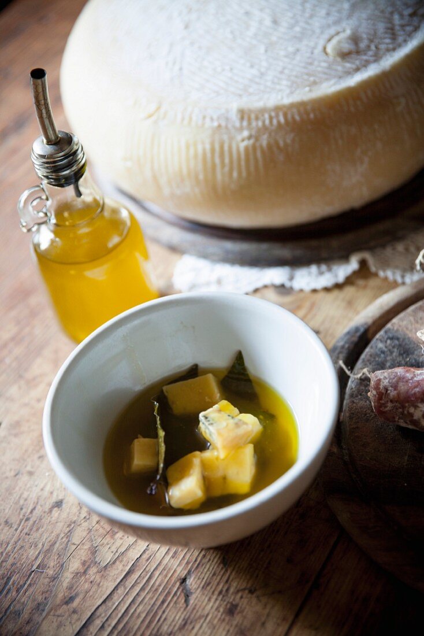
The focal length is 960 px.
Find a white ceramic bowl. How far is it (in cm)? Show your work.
Position in the image: (170, 354)
Opposite edges: (43, 430), (333, 371)
Size in pixels = sqrt((333 - 43)**2 + (430 - 371)**2) = 296 px
Actual size ~ 14.7 cm
Depth = focal length * actual size / size in pixels = 960 * 14.7 / 296 = 47.7 cm
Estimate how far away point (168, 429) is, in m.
0.482
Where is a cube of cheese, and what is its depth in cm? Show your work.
Position in the image: (227, 430)
Opposite edges: (199, 425), (258, 435)
Size in pixels = sqrt((258 - 199)**2 + (435 - 425)**2) = 60 px
Actual size ~ 2.8 cm
Depth = focal length * actual size / size in pixels = 960 * 2.8 / 60 = 44.8 cm
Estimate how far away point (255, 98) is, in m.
0.551
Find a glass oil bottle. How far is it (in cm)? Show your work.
Position in the image: (79, 233)
Opposite edges: (31, 72), (107, 318)
Size in pixels = sqrt((107 - 31)**2 + (318 - 72)**2) = 257 px
Actual size ~ 14.8 cm
Depth = focal length * actual size / size in pixels = 960 * 14.8 / 257 = 55.3 cm
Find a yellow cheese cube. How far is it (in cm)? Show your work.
Position in the image: (192, 394)
Opposite edges: (168, 401), (219, 387)
Size in pixels = sqrt((219 - 168)**2 + (401 - 387)**2) = 53 px
Actual size ~ 2.7 cm
Depth = focal length * actual size / size in pixels = 960 * 2.7 / 53 = 48.9 cm
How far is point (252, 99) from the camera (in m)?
0.551
